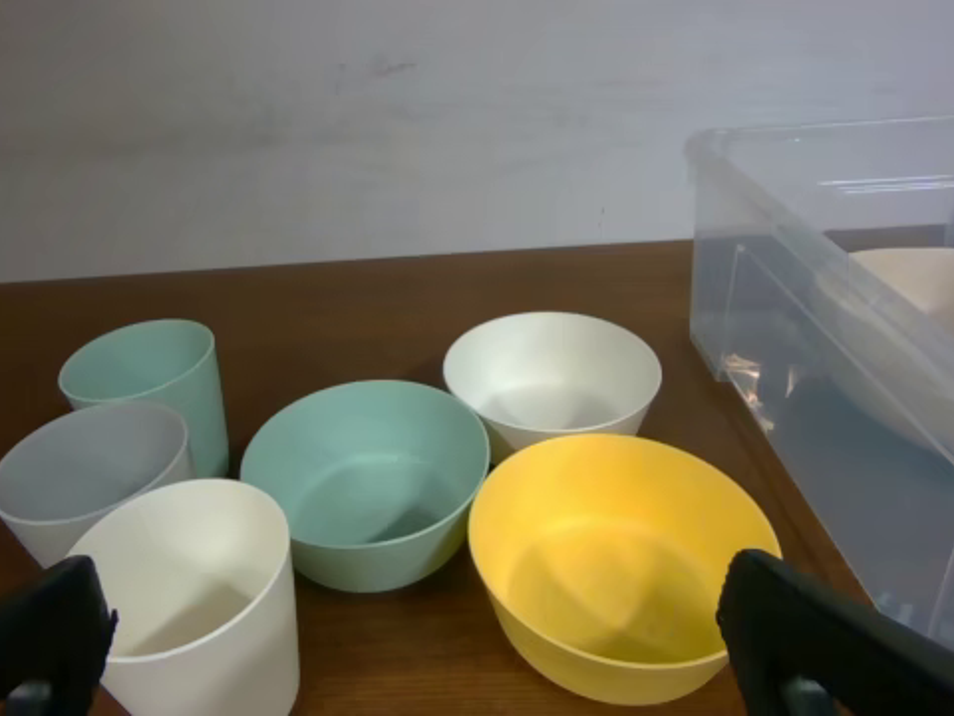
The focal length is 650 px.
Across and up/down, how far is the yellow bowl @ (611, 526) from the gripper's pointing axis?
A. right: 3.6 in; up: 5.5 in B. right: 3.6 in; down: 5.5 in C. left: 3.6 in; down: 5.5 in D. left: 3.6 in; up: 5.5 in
B
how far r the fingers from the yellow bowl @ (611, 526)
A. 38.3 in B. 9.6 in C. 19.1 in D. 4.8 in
B
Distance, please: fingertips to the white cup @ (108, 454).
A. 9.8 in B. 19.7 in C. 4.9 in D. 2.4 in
A
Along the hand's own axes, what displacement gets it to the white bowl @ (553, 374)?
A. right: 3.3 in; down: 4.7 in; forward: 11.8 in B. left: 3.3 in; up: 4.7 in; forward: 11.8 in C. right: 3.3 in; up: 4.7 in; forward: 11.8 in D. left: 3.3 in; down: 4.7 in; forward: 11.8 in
A
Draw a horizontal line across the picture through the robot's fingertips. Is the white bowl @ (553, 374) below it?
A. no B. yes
A
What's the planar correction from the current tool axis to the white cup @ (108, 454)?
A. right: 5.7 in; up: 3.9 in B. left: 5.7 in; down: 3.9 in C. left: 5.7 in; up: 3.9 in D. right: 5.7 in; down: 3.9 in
B
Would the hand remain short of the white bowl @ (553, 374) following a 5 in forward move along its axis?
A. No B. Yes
B
